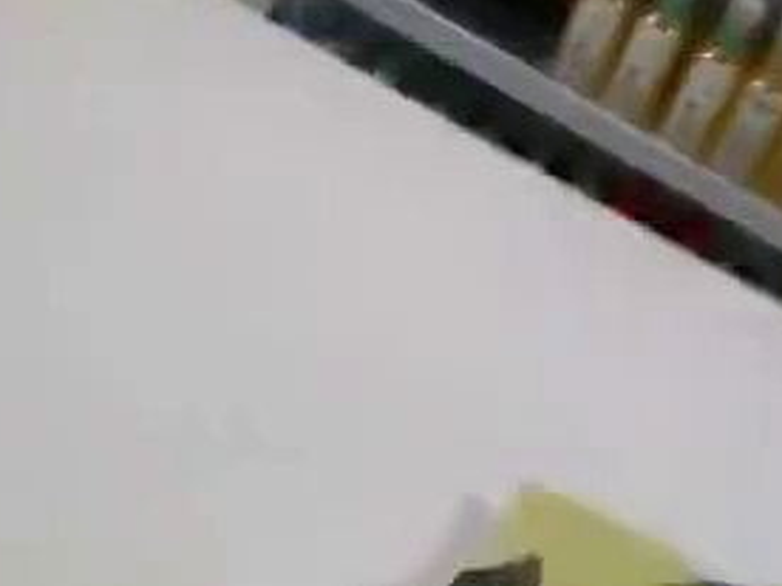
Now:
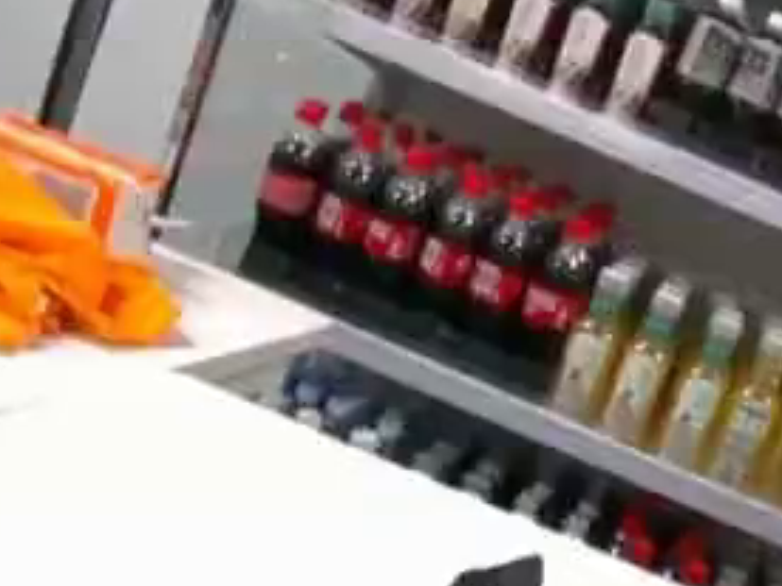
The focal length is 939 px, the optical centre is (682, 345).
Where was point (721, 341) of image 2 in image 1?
[739, 24]
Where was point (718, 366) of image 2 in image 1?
[733, 52]
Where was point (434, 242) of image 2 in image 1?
out of view
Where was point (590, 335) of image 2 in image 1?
[601, 0]
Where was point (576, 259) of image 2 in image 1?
out of view
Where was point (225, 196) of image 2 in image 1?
out of view
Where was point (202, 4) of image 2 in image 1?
out of view
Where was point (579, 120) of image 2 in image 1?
out of view
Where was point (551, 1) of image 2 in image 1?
out of view
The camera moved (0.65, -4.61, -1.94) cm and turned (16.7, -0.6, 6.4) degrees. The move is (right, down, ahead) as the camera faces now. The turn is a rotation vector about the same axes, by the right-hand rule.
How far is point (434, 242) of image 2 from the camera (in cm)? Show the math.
In image 1: out of view, so can't triangulate
Estimated depth ≈ 114.4 cm
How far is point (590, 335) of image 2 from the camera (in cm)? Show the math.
In image 1: (601, 0)
Lens distortion: small
With the camera's turn undone = (601, 0) rotated by (-16.7, 0.6, -6.4) degrees = (594, 297)
Disparity in y = 297 − 335 = -38 px
Pixels from centre = 297 − 345 = -48 px
Depth = (focal length × move down − pixels from centre × move ahead) ÷ disparity = (939 × (-4.61) − (-48) × (-1.94)) ÷ (-38) = (-4328.79 − 93.12) ÷ (-38) = -4421.91 ÷ (-38) = 116.4 cm
